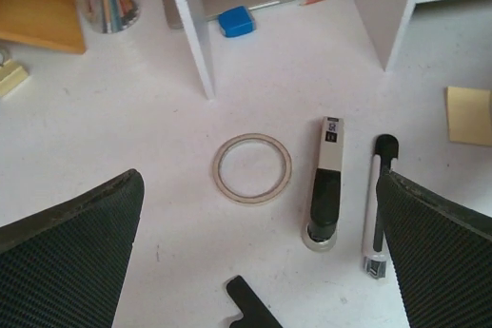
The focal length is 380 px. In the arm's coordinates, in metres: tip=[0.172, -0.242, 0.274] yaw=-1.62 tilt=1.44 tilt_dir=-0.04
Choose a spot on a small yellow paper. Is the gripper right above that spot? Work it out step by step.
Small yellow paper: pixel (469, 119)
Where the gripper would land: (275, 293)
Offset right in the picture ≈ 0.244 m
Offset up in the picture ≈ 0.196 m
Picture right, in the arm's axes = (cos(yaw), sin(yaw)) = (cos(-1.62), sin(-1.62)) = (-0.049, -0.999)
Picture up, in the arm's axes = (-sin(yaw), cos(yaw)) = (0.999, -0.049)
Move = offset right × picture right + offset up × picture up = 0.244 × (-0.049, -0.999) + 0.196 × (0.999, -0.049) = (0.184, -0.253) m
Target = tip + move = (0.172, -0.242) + (0.184, -0.253) = (0.356, -0.495) m
Length of the move = √(0.184² + (-0.253)²) = 0.313 m
Lined up (within 0.02 m)? 0.313 ≥ 0.02, so no
